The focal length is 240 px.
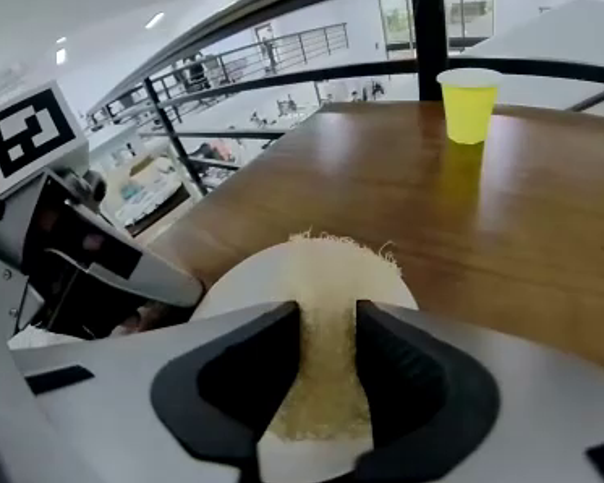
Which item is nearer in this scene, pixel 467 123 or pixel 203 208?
pixel 467 123

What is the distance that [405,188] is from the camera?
22.2cm

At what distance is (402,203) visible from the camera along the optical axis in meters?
0.212

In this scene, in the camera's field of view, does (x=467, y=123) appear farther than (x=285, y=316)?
Yes

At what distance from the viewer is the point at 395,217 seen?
0.204 m

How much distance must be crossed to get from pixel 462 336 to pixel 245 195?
0.880ft

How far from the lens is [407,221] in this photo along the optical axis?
197 mm

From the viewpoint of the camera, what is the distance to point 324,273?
114mm

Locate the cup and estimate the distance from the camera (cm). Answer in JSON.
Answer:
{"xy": [467, 107], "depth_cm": 20.1}

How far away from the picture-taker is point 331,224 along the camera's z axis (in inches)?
8.71

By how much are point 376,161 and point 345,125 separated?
5.09 inches

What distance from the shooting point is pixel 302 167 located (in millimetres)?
302

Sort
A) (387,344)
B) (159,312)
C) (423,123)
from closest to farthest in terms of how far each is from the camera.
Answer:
(387,344) → (159,312) → (423,123)

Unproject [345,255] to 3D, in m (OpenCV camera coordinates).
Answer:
(0.021, 0.007, 0.117)

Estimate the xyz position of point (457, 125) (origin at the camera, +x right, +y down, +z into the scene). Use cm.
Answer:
(18.0, -12.7, 22.8)

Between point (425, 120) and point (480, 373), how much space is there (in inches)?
13.83

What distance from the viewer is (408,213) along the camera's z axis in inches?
7.95

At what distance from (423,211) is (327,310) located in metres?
0.139
